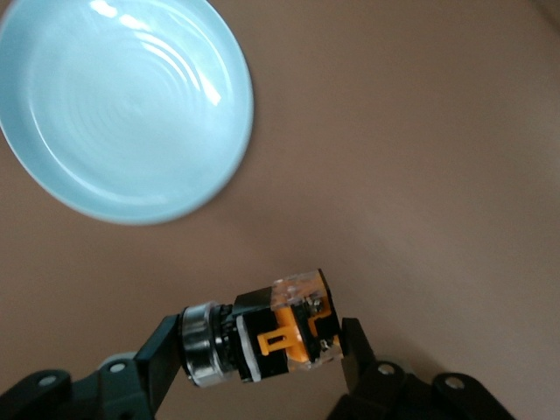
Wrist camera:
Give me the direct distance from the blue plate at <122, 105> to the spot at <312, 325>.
roughly 9.0 in

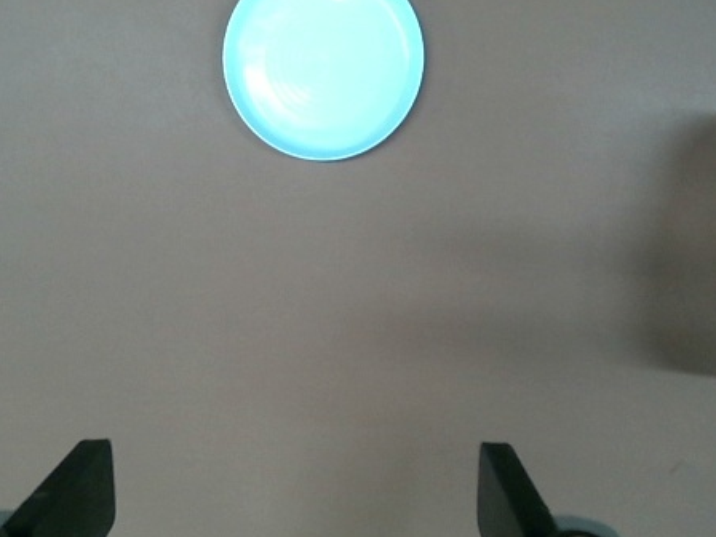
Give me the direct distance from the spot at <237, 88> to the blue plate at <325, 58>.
roughly 3.5 in

